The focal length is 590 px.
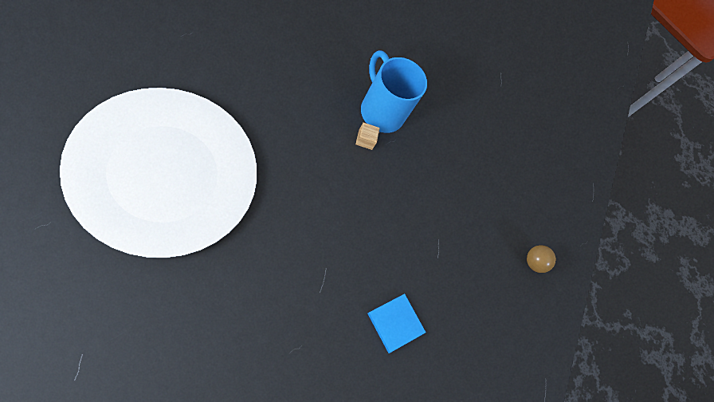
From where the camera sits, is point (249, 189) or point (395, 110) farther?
point (395, 110)

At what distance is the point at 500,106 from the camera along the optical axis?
3.414ft

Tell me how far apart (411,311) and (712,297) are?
5.501 feet

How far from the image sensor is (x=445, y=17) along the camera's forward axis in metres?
1.086

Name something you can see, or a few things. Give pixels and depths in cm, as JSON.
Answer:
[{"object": "ball", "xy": [541, 258], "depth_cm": 89.6}, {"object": "block", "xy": [367, 135], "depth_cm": 90.9}, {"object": "plate", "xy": [158, 172], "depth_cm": 82.0}, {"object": "tile", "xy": [396, 323], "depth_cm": 82.8}]

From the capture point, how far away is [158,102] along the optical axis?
850 mm

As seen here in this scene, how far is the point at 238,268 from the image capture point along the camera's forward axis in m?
0.804

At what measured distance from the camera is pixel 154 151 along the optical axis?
830 millimetres

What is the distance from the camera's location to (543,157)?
102.3cm

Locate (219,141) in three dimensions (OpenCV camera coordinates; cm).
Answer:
(-20.0, -8.6, 85.8)

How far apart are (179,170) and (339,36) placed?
36.5 centimetres

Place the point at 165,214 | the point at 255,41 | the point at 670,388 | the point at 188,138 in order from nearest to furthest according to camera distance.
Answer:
the point at 165,214 → the point at 188,138 → the point at 255,41 → the point at 670,388

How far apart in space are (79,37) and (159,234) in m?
0.332

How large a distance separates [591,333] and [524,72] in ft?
3.605

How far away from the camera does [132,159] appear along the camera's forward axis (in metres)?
0.818

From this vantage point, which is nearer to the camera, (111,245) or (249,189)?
(111,245)

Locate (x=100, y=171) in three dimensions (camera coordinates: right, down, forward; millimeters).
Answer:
(-346, -39, 796)

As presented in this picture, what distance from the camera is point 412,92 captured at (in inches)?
36.82
